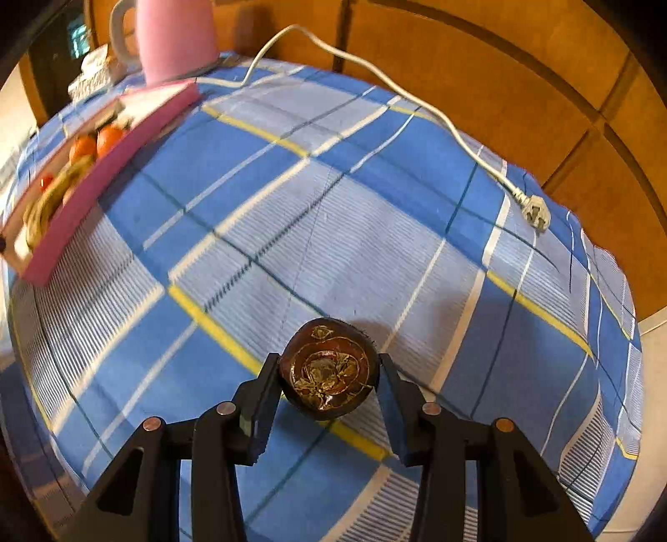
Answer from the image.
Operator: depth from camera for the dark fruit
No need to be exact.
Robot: 4 inches.
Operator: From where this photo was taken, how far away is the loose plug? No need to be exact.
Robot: 8 inches.
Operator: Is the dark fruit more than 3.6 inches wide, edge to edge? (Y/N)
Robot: N.
